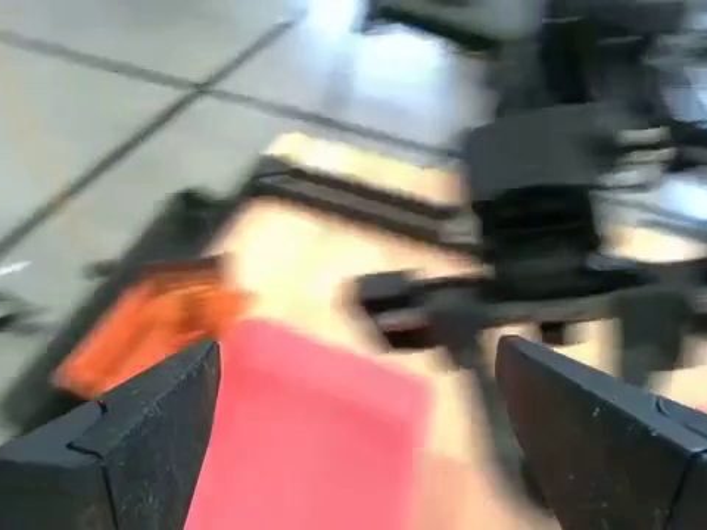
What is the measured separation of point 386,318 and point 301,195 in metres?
0.46

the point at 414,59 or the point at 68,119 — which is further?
the point at 414,59

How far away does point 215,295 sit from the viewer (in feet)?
1.44

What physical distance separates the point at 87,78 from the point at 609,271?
9.867 ft

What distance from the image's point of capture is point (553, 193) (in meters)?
0.18

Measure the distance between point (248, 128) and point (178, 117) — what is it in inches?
14.47

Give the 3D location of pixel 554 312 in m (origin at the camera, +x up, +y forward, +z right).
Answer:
(-0.020, 0.211, 0.085)

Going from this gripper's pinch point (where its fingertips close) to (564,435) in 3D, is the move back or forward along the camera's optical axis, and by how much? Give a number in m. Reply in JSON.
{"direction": "back", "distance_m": 0.025}

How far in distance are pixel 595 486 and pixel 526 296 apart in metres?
0.14

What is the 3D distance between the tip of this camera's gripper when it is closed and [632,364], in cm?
13.0

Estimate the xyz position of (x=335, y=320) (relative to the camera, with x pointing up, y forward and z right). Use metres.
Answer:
(-0.062, 0.539, -0.022)

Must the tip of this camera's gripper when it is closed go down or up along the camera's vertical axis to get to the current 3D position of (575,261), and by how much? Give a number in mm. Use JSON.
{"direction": "up", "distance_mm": 22}

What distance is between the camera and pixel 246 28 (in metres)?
3.31

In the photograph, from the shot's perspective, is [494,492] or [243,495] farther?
[494,492]

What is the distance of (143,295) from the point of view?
0.47 meters

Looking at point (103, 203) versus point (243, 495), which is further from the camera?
point (103, 203)

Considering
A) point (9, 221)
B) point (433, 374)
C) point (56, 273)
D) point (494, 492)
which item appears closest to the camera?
point (494, 492)

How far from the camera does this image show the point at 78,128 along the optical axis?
2.18 metres

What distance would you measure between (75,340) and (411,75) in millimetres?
2978

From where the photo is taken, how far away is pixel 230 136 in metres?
2.31

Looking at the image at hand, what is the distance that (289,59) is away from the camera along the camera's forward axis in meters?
3.03

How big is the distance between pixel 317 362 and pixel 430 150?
7.021 ft

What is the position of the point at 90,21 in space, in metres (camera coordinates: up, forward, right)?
(1.655, 3.074, -1.782)

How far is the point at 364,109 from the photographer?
266.8 cm

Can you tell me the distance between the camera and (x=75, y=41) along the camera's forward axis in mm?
2835

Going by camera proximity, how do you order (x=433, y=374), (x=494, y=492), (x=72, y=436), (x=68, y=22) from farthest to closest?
1. (x=68, y=22)
2. (x=433, y=374)
3. (x=494, y=492)
4. (x=72, y=436)

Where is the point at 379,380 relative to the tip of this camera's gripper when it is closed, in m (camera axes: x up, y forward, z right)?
(-0.087, 0.334, 0.023)
